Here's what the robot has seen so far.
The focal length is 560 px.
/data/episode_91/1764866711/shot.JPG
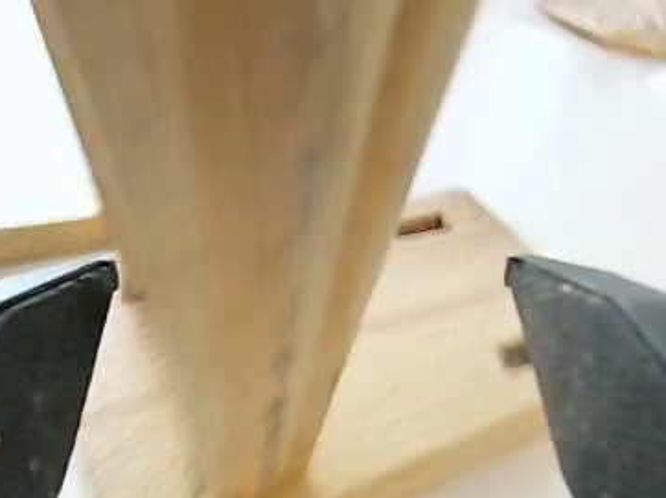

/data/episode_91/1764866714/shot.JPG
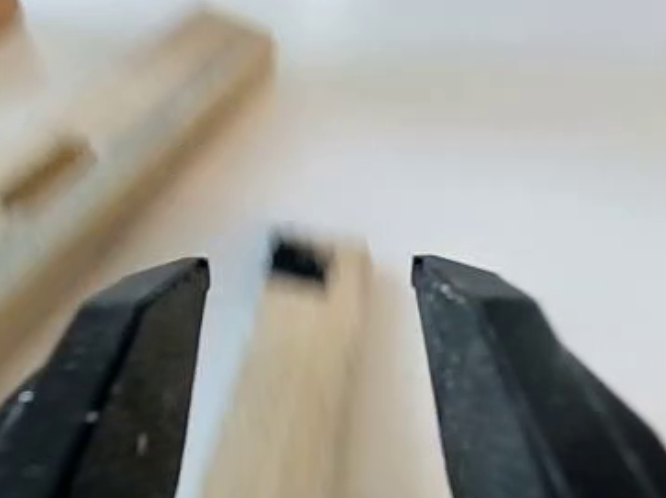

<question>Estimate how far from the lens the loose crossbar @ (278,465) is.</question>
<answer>I'd say 10.0 cm.</answer>
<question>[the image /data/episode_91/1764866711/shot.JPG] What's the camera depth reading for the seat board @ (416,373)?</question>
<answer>Roughly 21.9 cm from the viewpoint.</answer>
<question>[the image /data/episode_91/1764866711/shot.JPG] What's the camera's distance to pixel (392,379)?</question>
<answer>It's about 21.6 cm away.</answer>
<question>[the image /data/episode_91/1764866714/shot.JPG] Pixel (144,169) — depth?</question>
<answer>It's roughly 14.1 cm from the lens.</answer>
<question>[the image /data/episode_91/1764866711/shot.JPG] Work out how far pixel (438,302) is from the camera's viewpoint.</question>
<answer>It's roughly 25.0 cm from the lens.</answer>
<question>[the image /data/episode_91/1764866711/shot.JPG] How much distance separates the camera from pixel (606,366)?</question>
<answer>That's 7.2 cm.</answer>
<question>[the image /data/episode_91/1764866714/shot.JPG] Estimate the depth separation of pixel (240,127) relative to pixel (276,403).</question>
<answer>My estimate is 7.5 cm.</answer>
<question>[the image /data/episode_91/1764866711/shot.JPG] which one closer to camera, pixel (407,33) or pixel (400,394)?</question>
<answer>Closer: pixel (407,33)</answer>
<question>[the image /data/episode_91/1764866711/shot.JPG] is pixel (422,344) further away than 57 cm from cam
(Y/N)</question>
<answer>N</answer>
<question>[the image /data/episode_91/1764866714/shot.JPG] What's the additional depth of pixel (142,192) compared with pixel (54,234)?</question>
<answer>Approximately 2.4 cm.</answer>
